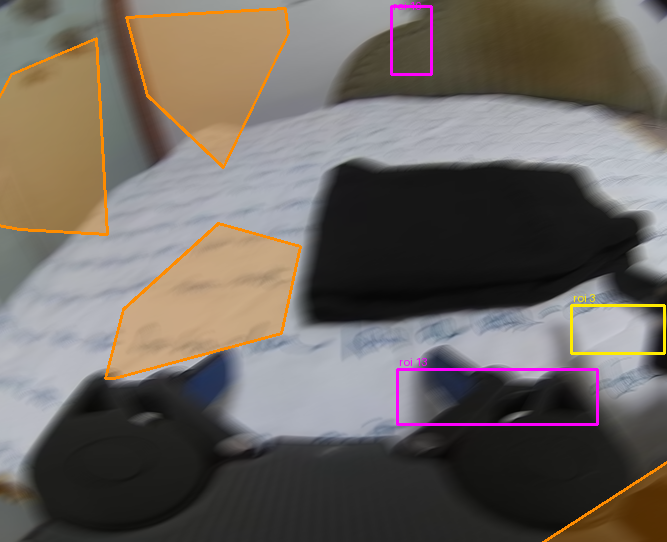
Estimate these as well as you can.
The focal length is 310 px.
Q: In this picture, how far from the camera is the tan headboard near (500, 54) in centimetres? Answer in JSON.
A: {"estimate_cm": 85.5}
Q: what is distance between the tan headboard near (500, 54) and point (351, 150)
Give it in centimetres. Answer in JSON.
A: {"estimate_cm": 101.3}
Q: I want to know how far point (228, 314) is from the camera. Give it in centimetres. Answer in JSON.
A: {"estimate_cm": 21.0}
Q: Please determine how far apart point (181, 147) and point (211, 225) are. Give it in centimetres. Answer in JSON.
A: {"estimate_cm": 50.4}
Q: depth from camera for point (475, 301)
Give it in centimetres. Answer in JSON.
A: {"estimate_cm": 17.4}
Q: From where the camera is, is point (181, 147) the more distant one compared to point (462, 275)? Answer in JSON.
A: {"estimate": true}
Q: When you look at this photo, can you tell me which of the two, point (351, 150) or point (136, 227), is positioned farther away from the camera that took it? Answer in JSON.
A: {"estimate": "point (351, 150)"}
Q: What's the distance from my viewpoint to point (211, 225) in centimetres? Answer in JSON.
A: {"estimate_cm": 33.5}
